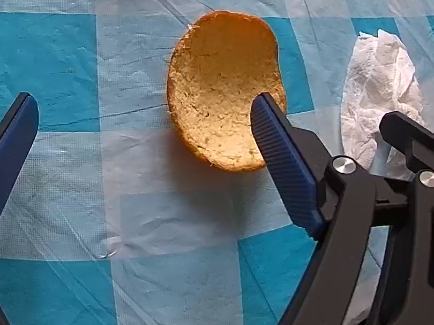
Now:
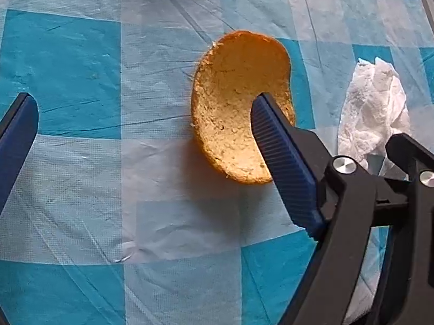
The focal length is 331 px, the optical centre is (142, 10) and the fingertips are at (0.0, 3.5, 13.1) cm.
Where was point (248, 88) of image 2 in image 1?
[234, 71]
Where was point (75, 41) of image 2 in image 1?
[50, 37]
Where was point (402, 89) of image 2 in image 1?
[409, 60]
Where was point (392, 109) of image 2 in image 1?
[399, 83]
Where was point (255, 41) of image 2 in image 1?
[234, 21]
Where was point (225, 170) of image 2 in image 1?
[209, 159]
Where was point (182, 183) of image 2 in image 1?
[167, 173]
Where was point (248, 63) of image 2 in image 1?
[230, 45]
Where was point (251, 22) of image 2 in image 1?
[235, 2]
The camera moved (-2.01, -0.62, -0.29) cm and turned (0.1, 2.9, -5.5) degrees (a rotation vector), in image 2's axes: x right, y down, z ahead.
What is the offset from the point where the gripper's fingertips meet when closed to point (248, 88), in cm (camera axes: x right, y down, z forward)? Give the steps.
Match in image 1: (234, 71)
Lens distortion: too large to triangulate
Depth by eye ≈ 15.6 cm
Right of the camera ≈ 5.3 cm
Down from the camera ≈ 3.9 cm
From the fingertips = (right, down, depth) - fingertips = (5.3, 3.9, 15.6) - (0.0, 3.5, 13.1) = (5.3, 0.4, 2.5) cm
Is that point where the fingertips would close? no
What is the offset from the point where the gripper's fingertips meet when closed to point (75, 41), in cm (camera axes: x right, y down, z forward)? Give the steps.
Match in image 1: (50, 37)
Lens distortion: small
Corrected for the turn = (50, 37) rotated by (-0.1, -2.9, 5.5) degrees = (29, 28)
Disparity in x = 29 - 75 = -46 px
Pixels from centre = 29 - 142 = -113 px
Depth = (focal length × move right - pixels from centre × move ahead) / disparity = (331 × (-2.01) - (-113) × (-0.29)) / (-46) = (-665.31 - 32.77) / (-46) = -698.08 / (-46) = 15.2 cm
Right of the camera = (x - centre x) × depth / focal length = (75 - 142) × 15.2 / 331 = -3.1 cm
Down from the camera = (y - centre y) × depth / focal length = (41 - 10) × 15.2 / 331 = 1.4 cm
From the fingertips = (right, down, depth) - fingertips = (-3.1, 1.4, 15.2) - (0.0, 3.5, 13.1) = (-3.1, -2.1, 2.1) cm
Is that point where the fingertips would close? no
